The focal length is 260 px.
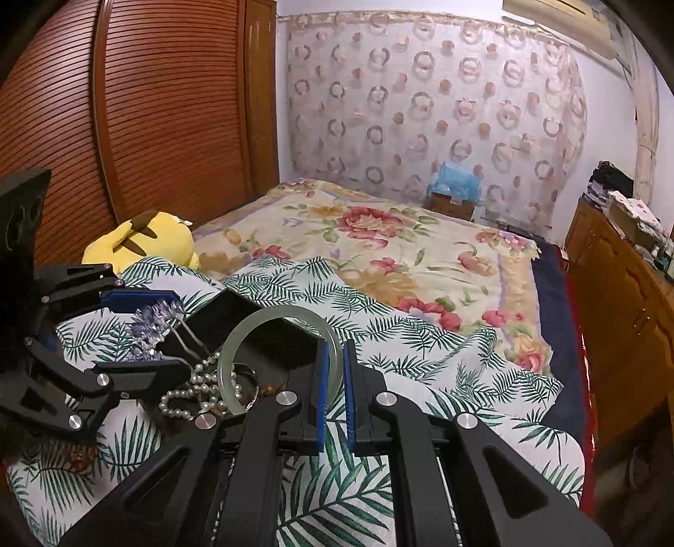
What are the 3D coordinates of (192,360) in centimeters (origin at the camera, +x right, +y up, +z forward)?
(-13.1, -7.0, 20.4)

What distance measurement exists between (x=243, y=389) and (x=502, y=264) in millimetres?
992

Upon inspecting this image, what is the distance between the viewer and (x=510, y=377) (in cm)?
45.9

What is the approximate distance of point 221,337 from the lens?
0.230m

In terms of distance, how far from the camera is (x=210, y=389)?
0.584 ft

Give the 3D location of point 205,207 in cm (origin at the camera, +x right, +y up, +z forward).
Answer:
(-59.2, 34.7, 104.0)

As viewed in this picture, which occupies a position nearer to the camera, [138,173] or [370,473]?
[370,473]

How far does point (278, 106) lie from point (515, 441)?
7.880 feet

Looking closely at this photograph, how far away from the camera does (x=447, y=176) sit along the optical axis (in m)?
1.620

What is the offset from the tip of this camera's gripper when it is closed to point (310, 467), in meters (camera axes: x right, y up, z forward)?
(-0.020, -0.099, 0.026)

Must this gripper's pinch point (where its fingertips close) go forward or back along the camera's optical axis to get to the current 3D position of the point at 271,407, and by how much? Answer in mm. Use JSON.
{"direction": "back", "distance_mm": 55}

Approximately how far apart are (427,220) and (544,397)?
2.904ft

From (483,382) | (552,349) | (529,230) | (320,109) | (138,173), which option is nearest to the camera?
(483,382)

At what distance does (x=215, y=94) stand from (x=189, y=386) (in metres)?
1.189

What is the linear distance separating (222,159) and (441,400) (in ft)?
4.044

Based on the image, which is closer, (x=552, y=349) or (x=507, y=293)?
(x=552, y=349)

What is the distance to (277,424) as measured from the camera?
68 mm

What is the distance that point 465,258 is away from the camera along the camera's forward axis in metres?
0.882

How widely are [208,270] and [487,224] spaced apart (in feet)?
6.026

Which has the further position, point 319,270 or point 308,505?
point 319,270

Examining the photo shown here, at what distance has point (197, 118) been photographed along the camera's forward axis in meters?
0.801

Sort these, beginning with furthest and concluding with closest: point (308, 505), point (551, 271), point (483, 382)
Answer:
point (551, 271) > point (483, 382) > point (308, 505)

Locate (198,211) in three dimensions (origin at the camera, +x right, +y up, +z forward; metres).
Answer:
(-0.610, 0.322, 1.007)

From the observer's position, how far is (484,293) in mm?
723

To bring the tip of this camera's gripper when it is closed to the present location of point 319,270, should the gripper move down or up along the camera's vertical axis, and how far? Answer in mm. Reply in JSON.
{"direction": "up", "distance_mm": 75}

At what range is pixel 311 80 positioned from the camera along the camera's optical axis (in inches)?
62.69

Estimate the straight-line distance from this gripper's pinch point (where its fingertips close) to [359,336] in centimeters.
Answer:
45.6
